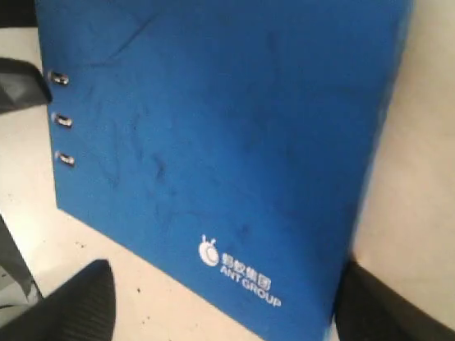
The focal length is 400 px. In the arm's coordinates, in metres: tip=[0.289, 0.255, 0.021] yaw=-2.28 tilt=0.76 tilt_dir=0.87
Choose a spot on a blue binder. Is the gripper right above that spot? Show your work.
Blue binder: pixel (215, 124)
Spot straight below the gripper: (257, 270)
Error right in the image ≈ -0.015 m
Error up in the image ≈ 0.045 m
Image right, in the arm's axes = (cos(yaw), sin(yaw)) = (cos(-2.28), sin(-2.28)) = (-0.651, -0.759)
Image up, in the arm's axes = (-sin(yaw), cos(yaw)) = (0.759, -0.651)
Move = error right × image right + error up × image up = -0.015 × (-0.651, -0.759) + 0.045 × (0.759, -0.651) = (0.044, -0.018) m
Target = tip + move = (0.289, 0.255) + (0.044, -0.018) = (0.333, 0.237) m
Distance to move = √(0.044² + (-0.018)²) = 0.048 m
Lined up (within 0.02 m)? 0.048 ≥ 0.02, so no
